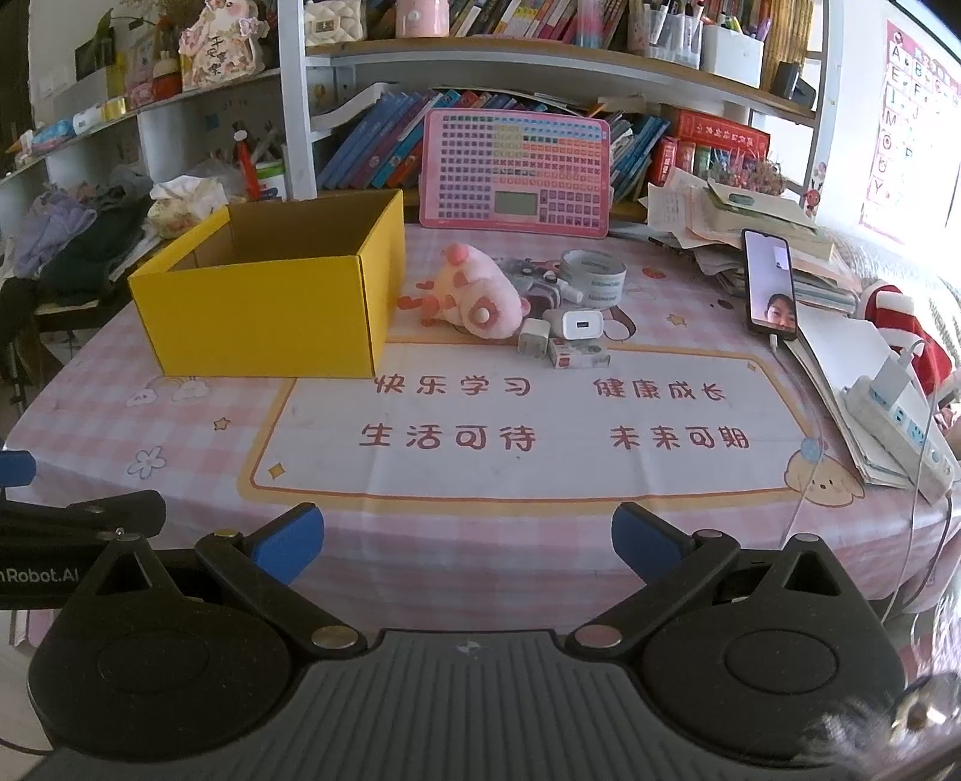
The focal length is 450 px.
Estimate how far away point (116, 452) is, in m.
0.317
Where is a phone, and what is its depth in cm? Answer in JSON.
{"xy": [771, 285], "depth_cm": 47.5}
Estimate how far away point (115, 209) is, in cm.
57.9
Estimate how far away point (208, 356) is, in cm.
38.1
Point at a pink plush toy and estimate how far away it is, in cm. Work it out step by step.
Position in the image: (474, 292)
Edges: (463, 330), (494, 261)
Size in pixels = sqrt((494 - 463)**2 + (330 - 261)**2) = 76 px
True size ~ 7.6 cm
Distance = focal length * true size / size in pixels = 450 * 7.6 / 76 = 45.0 cm
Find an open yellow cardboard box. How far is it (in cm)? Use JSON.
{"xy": [270, 313], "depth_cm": 35.0}
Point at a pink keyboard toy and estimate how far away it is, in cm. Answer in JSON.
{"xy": [516, 175], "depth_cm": 67.3}
